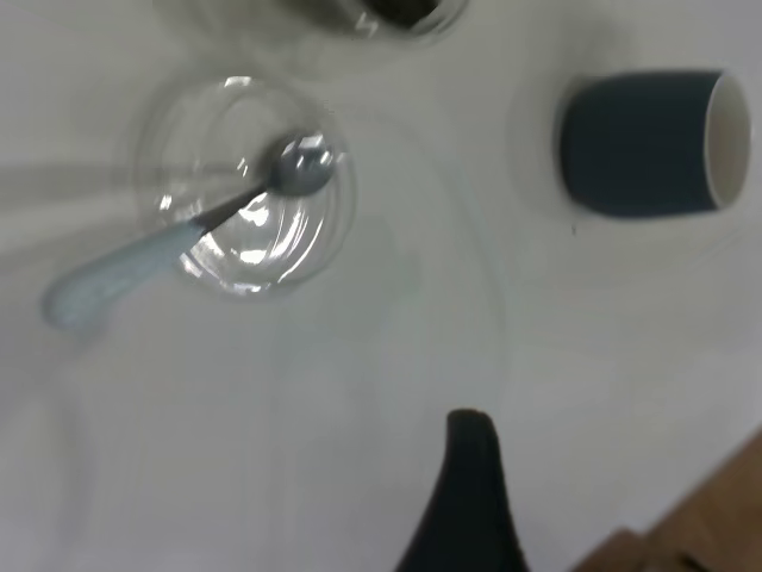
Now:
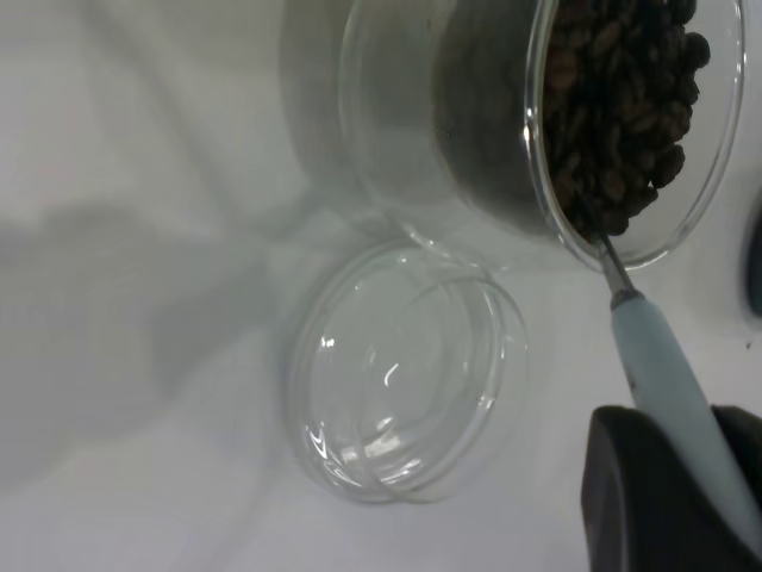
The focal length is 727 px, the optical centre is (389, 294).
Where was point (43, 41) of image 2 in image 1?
out of view
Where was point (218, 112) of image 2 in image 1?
out of view
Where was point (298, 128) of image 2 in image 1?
out of view
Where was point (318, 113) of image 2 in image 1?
out of view
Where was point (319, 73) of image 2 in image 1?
out of view
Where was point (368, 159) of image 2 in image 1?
out of view
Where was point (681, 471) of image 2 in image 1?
on the gripper
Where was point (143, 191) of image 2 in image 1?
out of view
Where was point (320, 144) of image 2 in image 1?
out of view
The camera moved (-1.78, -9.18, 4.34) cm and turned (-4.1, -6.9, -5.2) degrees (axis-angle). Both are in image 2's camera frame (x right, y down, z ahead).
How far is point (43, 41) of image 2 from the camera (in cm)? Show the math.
In image 1: out of view, so can't triangulate
Estimated depth ≈ 16.3 cm
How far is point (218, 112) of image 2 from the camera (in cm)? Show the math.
In image 1: out of view, so can't triangulate
Estimated depth ≈ 19.1 cm
